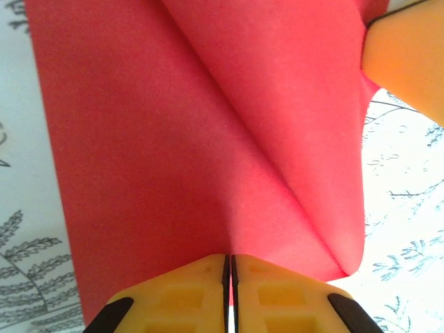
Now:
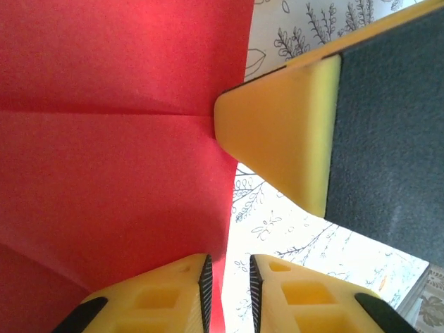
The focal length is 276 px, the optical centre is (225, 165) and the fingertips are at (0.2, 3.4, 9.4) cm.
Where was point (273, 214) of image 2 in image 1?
[391, 150]
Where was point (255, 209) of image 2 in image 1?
[374, 140]
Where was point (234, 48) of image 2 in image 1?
out of view
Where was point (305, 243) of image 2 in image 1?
[420, 190]
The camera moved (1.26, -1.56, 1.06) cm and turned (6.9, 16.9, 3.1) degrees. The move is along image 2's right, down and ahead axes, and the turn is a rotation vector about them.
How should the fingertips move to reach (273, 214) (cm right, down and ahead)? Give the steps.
Match in image 1: (391, 150)
Lens distortion: small
With the camera's turn undone = (391, 150) rotated by (-6.9, -16.9, -3.1) degrees = (294, 177)
Disparity in y = 177 - 214 = -37 px
Pixels from centre = 177 - 165 = 12 px
Depth = (focal length * move down - pixels from centre * move ahead) / disparity = (276 * (-1.56) - 12 * 1.06) / (-37) = (-430.56 - 12.72) / (-37) = -443.28 / (-37) = 12.0 cm
Right of the camera = (x - centre x) * depth / focal length = (273 - 225) * 12.0 / 276 = 2.1 cm
Down from the camera = (y - centre y) * depth / focal length = (214 - 165) * 12.0 / 276 = 2.1 cm
Offset = (right, down, depth) - fingertips = (2.1, 2.1, 12.0) - (0.2, 3.4, 9.4) = (1.9, -1.3, 2.6) cm
If I closed now, would that point be between the fingertips? no
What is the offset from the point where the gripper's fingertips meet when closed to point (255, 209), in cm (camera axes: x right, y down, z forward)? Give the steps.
Match in image 1: (374, 140)
Lens distortion: small
With the camera's turn undone = (374, 140) rotated by (-6.9, -16.9, -3.1) degrees = (280, 169)
Disparity in y = 169 - 209 = -40 px
Pixels from centre = 169 - 165 = 4 px
Depth = (focal length * move down - pixels from centre * move ahead) / disparity = (276 * (-1.56) - 4 * 1.06) / (-40) = (-430.56 - 4.24) / (-40) = -434.8 / (-40) = 10.9 cm
Right of the camera = (x - centre x) * depth / focal length = (255 - 225) * 10.9 / 276 = 1.2 cm
Down from the camera = (y - centre y) * depth / focal length = (209 - 165) * 10.9 / 276 = 1.7 cm
Offset = (right, down, depth) - fingertips = (1.2, 1.7, 10.9) - (0.2, 3.4, 9.4) = (1.0, -1.7, 1.5) cm
If I closed now, would that point be between the fingertips? no
